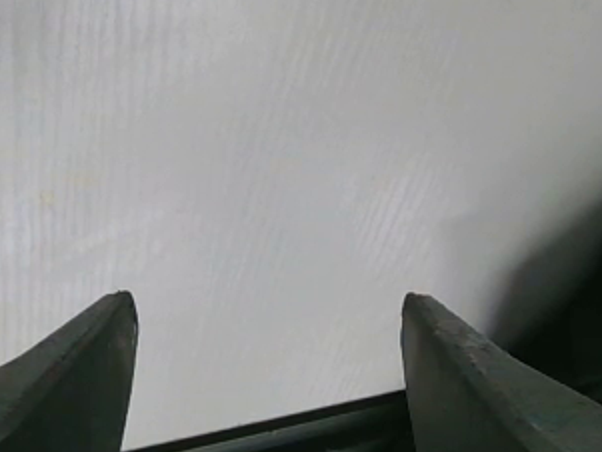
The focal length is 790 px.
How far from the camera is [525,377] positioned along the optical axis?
101 mm

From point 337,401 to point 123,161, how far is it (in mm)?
193

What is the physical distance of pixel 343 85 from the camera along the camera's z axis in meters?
0.25

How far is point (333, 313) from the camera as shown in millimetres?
333

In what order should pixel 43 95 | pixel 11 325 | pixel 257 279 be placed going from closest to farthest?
1. pixel 43 95
2. pixel 11 325
3. pixel 257 279

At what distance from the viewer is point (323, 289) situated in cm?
31.9

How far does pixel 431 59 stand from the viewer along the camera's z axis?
26.4cm

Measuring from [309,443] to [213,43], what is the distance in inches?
9.37

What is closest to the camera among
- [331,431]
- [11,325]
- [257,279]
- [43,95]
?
[43,95]

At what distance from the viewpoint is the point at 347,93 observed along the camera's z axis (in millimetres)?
257

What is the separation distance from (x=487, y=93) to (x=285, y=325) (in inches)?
4.77

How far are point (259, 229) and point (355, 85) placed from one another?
62 millimetres

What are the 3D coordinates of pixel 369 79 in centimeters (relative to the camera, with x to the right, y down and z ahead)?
(2.2, -4.8, 25.8)

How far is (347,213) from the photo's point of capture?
0.969ft

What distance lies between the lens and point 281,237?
0.942 ft

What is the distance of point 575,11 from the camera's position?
0.920 ft

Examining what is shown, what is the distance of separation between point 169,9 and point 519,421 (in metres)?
0.16

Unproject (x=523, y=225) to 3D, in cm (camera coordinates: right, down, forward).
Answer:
(9.9, 0.0, 35.4)

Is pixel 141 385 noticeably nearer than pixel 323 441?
Yes

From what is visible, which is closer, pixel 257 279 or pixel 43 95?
pixel 43 95

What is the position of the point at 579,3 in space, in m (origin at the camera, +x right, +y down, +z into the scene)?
(0.098, -0.079, 0.279)

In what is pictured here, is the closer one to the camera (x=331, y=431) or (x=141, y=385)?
(x=141, y=385)

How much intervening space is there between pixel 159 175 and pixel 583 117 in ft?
0.59
